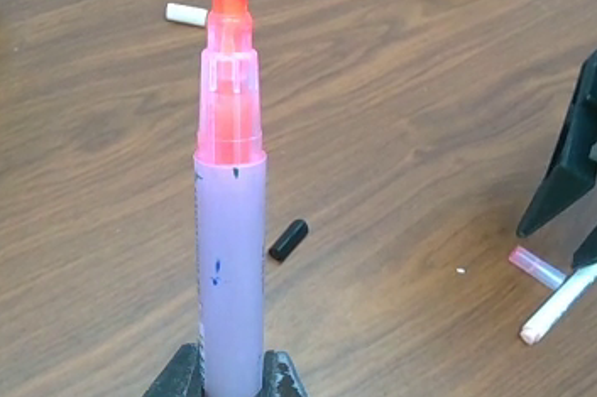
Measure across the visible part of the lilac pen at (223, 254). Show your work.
Actual span ~ 1.0 cm
Endpoints: (197, 254), (262, 254)
Span in pixels = 262 - 197 = 65 px
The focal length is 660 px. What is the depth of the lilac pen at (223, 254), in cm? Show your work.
Distance from the camera = focal length * actual span / span in pixels = 660 * 1.0 / 65 = 10.2 cm
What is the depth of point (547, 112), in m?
0.543
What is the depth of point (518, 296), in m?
0.455
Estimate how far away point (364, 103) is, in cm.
50.8
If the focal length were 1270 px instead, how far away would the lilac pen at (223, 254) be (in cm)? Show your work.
Distance from the camera = focal length * actual span / span in pixels = 1270 * 1.0 / 65 = 19.5 cm
